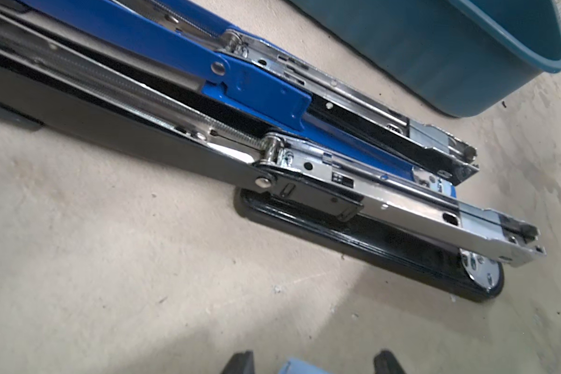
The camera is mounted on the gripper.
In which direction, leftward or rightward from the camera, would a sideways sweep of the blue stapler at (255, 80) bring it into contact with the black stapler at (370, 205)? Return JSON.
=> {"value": "rightward"}
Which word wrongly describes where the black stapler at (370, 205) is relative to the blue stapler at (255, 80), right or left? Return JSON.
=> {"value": "left"}
